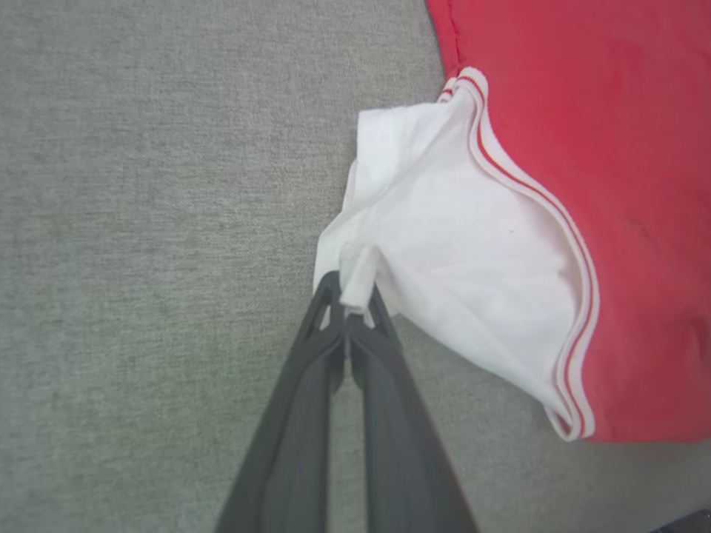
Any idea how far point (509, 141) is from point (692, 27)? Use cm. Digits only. 21.5
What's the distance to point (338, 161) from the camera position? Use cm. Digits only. 14.7
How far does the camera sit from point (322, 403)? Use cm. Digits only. 6.6
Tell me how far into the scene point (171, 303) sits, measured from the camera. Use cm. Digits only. 12.4
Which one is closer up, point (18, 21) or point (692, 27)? point (18, 21)
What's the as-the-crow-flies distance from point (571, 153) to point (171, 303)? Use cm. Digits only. 18.9
